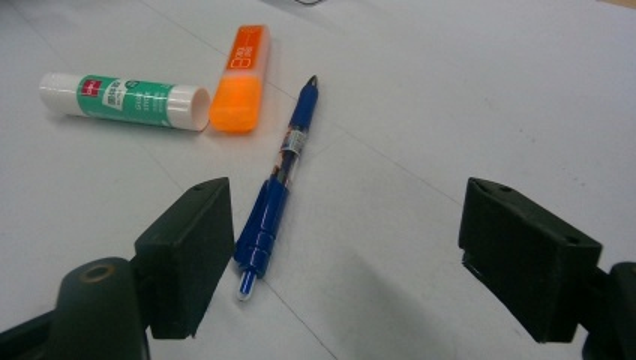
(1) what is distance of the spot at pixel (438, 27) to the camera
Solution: The depth is 27.3 centimetres.
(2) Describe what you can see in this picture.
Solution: A white glue stick with a green label, an orange highlighter and a blue pen lie on a pale surface, with the black jaws of your gripper on either side in the foreground.
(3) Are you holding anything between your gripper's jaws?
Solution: No, the jaws are open and not gripping anything.
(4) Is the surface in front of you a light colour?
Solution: Yes, the surface is white or pale grey.
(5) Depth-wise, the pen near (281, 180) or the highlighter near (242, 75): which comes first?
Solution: The pen is nearer the lens.
